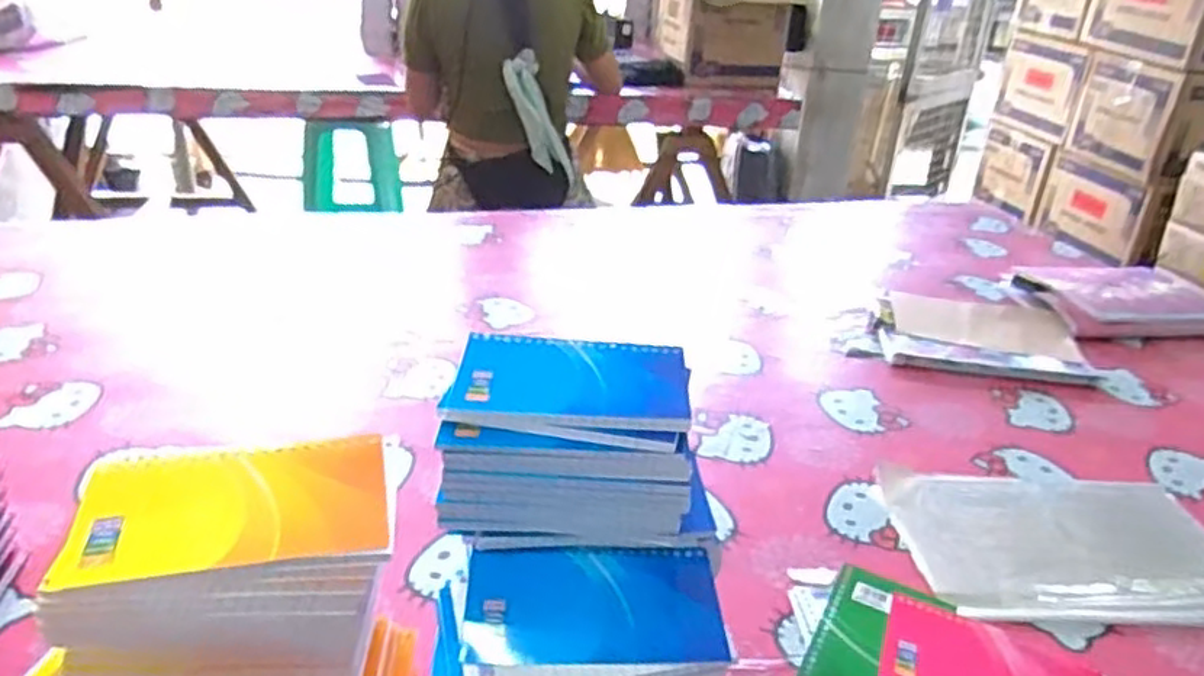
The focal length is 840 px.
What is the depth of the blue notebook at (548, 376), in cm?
48.1
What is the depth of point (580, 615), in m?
0.433
